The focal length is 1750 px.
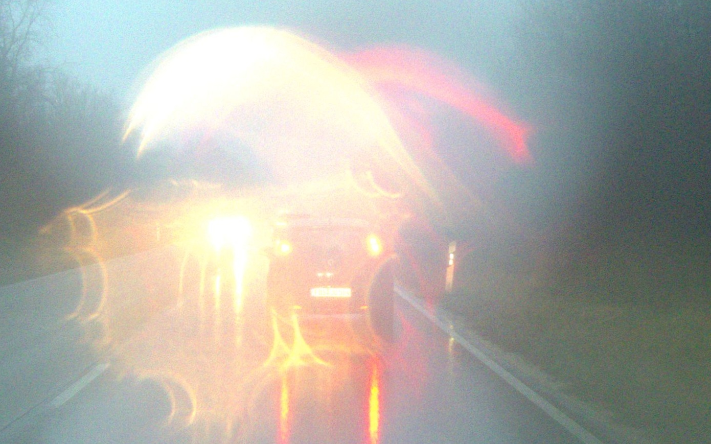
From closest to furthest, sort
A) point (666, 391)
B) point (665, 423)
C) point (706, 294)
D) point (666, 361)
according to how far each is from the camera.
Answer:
1. point (665, 423)
2. point (666, 391)
3. point (666, 361)
4. point (706, 294)

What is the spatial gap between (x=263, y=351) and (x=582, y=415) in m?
8.29

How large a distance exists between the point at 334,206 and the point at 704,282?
1041cm

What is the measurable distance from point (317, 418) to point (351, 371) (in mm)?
731

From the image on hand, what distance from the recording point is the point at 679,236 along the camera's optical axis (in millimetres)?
31367

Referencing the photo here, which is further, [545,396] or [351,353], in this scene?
[351,353]

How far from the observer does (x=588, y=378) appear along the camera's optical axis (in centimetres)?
1585

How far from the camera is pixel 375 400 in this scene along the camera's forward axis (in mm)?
21980

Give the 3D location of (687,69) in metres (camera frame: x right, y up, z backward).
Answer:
(6.54, 2.99, -34.64)

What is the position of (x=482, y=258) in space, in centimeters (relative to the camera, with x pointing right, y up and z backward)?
(228, -65, -3156)

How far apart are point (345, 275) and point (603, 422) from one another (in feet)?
29.2

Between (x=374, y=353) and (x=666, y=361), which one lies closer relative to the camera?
(x=666, y=361)

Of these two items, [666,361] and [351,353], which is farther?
[351,353]

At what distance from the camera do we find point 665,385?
14.6m

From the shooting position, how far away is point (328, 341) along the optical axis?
2186 cm

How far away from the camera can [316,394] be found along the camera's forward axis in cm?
2186

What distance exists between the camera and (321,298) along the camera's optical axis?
857 inches

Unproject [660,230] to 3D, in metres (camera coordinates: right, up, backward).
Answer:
(5.40, -0.15, -31.17)

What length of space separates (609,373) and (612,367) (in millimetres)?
714

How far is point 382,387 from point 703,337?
13.5 ft

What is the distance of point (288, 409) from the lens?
21.9 metres

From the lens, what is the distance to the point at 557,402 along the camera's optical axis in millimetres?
14310

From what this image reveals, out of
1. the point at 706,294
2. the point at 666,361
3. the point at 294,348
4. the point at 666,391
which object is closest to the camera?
the point at 666,391
